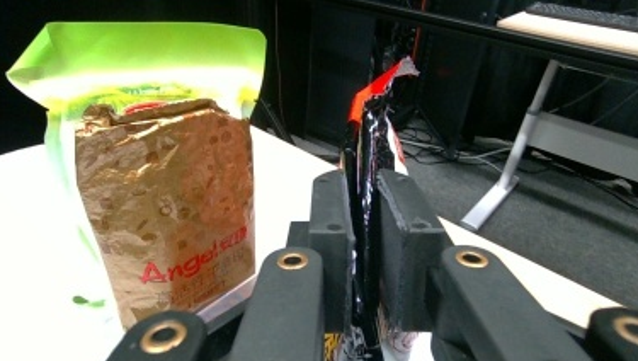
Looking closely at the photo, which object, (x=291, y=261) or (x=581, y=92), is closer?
(x=291, y=261)

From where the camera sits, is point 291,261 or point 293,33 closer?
point 291,261

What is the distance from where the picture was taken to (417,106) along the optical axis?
2066 millimetres

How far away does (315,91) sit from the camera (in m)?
1.67

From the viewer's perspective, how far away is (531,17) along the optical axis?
1087 mm

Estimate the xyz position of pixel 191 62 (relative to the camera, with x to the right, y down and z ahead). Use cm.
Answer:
(-8.9, -8.3, 26.1)

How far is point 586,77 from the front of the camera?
1.50m

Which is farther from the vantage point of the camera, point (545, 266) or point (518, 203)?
point (518, 203)

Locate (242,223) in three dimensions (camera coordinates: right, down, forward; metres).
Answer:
(-0.045, 0.025, 0.220)

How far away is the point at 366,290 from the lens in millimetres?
91

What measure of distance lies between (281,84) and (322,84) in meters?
0.20

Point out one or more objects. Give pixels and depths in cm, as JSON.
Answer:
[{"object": "crinkled gold pouch", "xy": [169, 205], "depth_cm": 18.0}]

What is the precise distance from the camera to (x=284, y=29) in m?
1.42

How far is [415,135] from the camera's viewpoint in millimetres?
2026

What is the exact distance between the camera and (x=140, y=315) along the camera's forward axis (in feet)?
0.66

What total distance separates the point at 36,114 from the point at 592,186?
2.22 metres

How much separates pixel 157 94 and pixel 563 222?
5.508 ft

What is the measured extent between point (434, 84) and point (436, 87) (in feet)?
0.08
